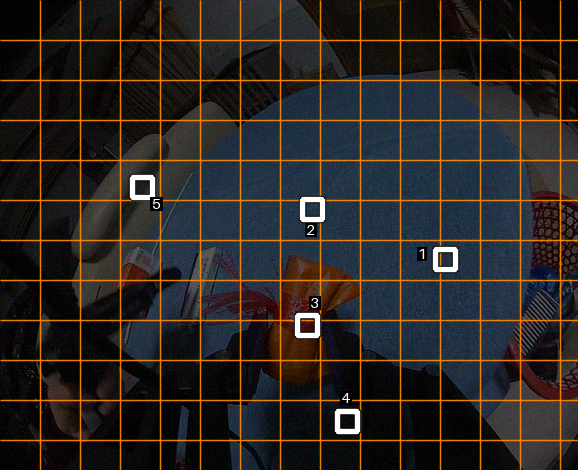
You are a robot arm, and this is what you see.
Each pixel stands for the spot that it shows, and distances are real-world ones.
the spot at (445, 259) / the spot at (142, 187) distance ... 817 millimetres.
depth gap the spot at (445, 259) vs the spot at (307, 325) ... 36 millimetres.
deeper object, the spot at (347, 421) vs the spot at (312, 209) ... The spot at (312, 209).
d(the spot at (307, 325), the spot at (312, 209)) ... 167 millimetres.
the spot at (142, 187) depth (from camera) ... 609 millimetres.
